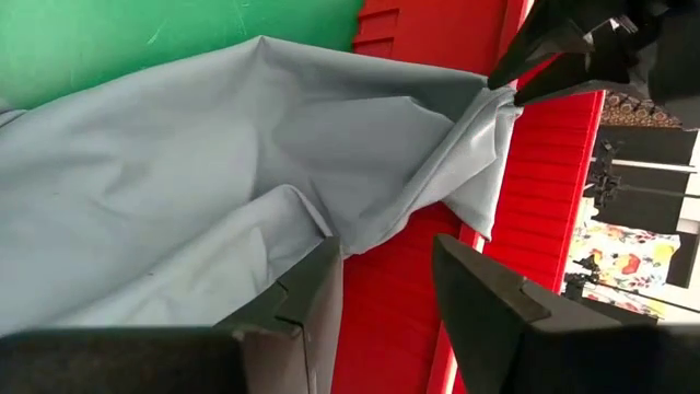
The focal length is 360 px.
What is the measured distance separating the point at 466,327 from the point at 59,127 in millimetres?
226

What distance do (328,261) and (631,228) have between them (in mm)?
4097

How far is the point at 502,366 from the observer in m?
0.066

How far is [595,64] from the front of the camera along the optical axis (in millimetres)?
233

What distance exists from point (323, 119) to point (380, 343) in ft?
0.718

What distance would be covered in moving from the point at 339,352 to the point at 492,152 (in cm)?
25.8

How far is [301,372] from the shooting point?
0.058 metres

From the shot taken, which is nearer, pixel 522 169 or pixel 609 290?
pixel 522 169

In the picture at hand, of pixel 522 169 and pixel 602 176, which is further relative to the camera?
pixel 602 176

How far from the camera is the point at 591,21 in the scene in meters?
0.188

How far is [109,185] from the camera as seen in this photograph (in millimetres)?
221

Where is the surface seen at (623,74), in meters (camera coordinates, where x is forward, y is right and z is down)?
(0.220, 0.171, -0.077)

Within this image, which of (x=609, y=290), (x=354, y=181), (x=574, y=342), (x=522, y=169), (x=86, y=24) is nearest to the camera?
(x=574, y=342)

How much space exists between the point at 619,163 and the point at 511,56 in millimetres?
3938

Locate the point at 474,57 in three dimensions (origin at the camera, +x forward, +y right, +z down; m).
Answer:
(0.320, 0.111, -0.126)

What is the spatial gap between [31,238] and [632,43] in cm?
36.3

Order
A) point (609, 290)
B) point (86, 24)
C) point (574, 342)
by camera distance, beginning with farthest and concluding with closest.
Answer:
point (609, 290), point (86, 24), point (574, 342)

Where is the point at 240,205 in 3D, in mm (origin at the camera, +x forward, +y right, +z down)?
(296, -91, 6)

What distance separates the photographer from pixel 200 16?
0.914ft

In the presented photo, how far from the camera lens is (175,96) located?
25.1cm

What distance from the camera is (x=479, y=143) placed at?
267mm

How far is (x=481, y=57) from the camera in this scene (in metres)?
0.315
